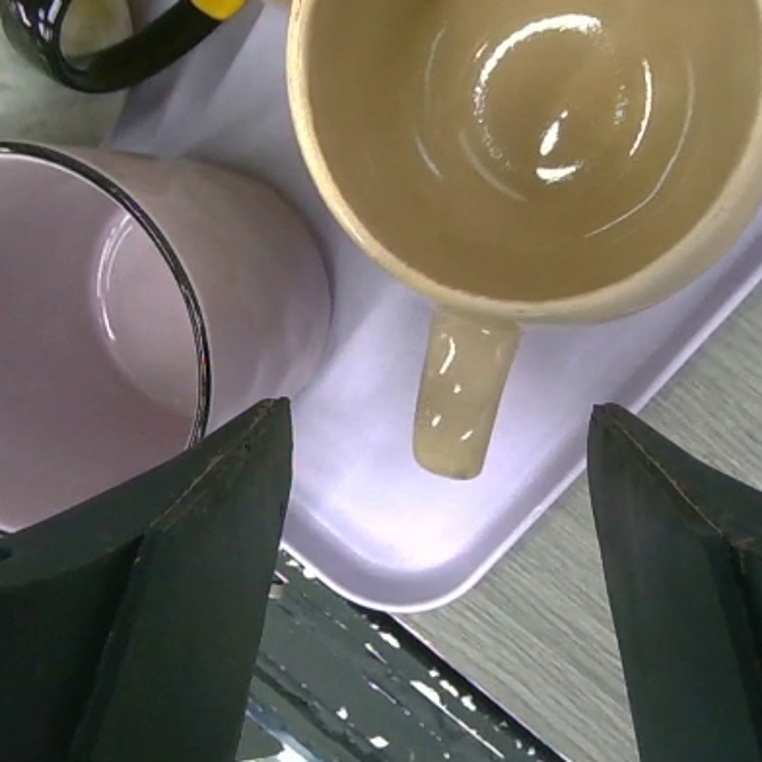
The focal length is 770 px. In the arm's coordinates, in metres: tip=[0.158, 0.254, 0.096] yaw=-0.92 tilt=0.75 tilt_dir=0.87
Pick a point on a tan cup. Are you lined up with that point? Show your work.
Tan cup: pixel (543, 55)
Going straight down, the gripper lands at: (452, 400)
Gap right in the picture ≈ 0.015 m
Gap up in the picture ≈ 0.078 m
Picture right, in the arm's axes = (cos(yaw), sin(yaw)) = (cos(-0.92), sin(-0.92)) = (0.606, -0.796)
Picture up, in the arm's axes = (-sin(yaw), cos(yaw)) = (0.796, 0.606)
Move = gap right × picture right + gap up × picture up = 0.015 × (0.606, -0.796) + 0.078 × (0.796, 0.606) = (0.071, 0.035) m
New position = tip + move = (0.158, 0.254) + (0.071, 0.035) = (0.229, 0.289) m
Distance to move = √(0.071² + 0.035²) = 0.079 m
Lined up (within 0.02 m)? 0.079 ≥ 0.02, so no
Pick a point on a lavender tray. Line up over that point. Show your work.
Lavender tray: pixel (395, 537)
Going straight down, the gripper lands at: (452, 400)
Gap right in the picture ≈ -0.031 m
Gap up in the picture ≈ -0.063 m
Picture right, in the arm's axes = (cos(yaw), sin(yaw)) = (cos(-0.92), sin(-0.92)) = (0.606, -0.796)
Picture up, in the arm's axes = (-sin(yaw), cos(yaw)) = (0.796, 0.606)
Move = gap right × picture right + gap up × picture up = -0.031 × (0.606, -0.796) + (-0.063) × (0.796, 0.606) = (-0.069, -0.014) m
New position = tip + move = (0.158, 0.254) + (-0.069, -0.014) = (0.089, 0.240) m
Distance to move = √((-0.069)² + (-0.014)²) = 0.070 m
Lined up already (within 0.02 m)? 0.070 ≥ 0.02, so no
